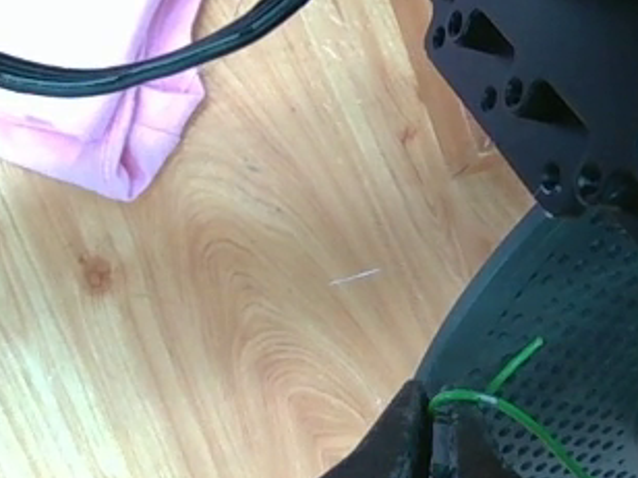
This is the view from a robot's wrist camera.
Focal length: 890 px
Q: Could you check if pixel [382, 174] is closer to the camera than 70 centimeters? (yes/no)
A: Yes
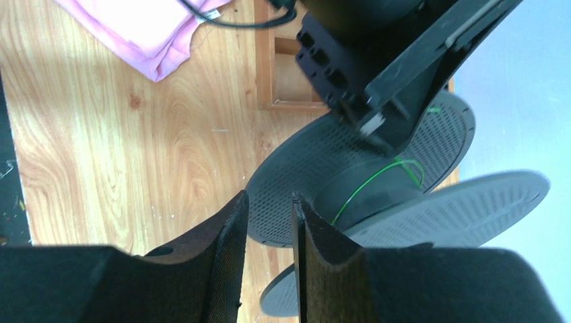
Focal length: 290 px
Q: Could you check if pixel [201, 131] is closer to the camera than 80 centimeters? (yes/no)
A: Yes
